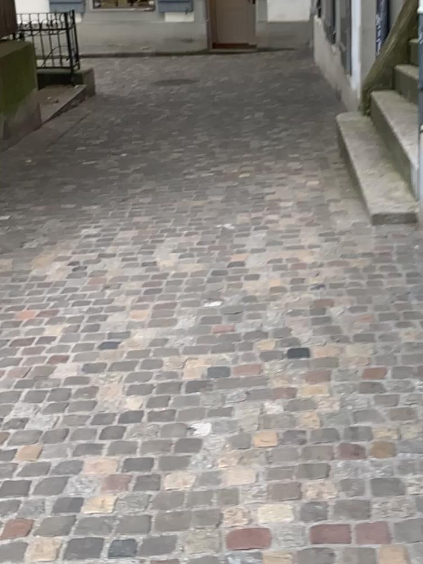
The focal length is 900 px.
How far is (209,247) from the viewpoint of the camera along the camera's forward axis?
4902 mm

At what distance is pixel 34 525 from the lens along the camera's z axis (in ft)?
8.78

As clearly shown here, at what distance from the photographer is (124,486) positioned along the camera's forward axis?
281cm

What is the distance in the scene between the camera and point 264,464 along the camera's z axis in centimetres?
284

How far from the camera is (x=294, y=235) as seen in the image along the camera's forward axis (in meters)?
4.91

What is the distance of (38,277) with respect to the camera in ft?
15.6

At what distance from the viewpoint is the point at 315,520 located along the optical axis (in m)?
2.54

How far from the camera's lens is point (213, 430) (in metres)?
3.08

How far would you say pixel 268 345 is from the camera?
3.69 m

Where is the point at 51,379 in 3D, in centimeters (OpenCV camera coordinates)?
(-62, 37, 357)
